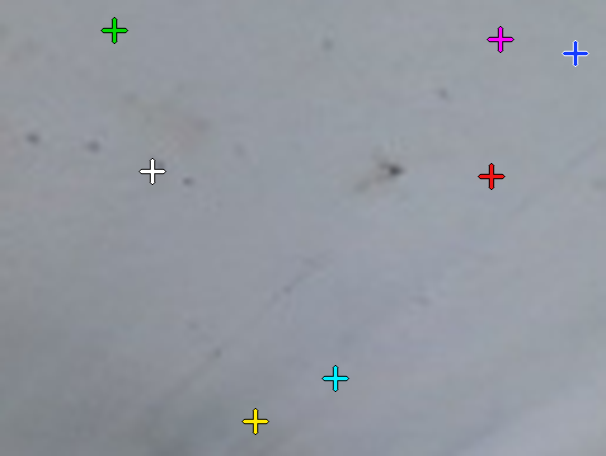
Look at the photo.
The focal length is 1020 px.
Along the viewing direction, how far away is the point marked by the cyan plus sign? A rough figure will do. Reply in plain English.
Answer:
The scene depth at the point marked by the cyan plus sign is 13 inches.
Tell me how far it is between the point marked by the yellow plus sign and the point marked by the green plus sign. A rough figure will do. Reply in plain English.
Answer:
Straight-line distance, the point marked by the yellow plus sign to the point marked by the green plus sign: 7 inches.
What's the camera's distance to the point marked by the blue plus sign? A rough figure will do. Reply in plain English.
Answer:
The range from the camera to the point marked by the blue plus sign is 9 inches.
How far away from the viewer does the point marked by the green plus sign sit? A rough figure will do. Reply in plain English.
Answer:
From where the picture was taken, the point marked by the green plus sign is about 9 inches away.
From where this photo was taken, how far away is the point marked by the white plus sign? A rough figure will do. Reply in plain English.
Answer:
The estimated depth of the point marked by the white plus sign from the camera is 10 inches.
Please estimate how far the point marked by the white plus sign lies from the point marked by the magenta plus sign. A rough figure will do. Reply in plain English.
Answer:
Straight-line distance, the point marked by the white plus sign to the point marked by the magenta plus sign: 4 inches.
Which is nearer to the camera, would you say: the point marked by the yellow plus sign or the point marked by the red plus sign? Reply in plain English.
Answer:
Of the point marked by the yellow plus sign and the point marked by the red plus sign, the shallower in depth is the point marked by the red plus sign.
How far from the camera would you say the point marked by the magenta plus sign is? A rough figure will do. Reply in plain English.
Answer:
By my estimate, the point marked by the magenta plus sign is 9 inches from the camera.
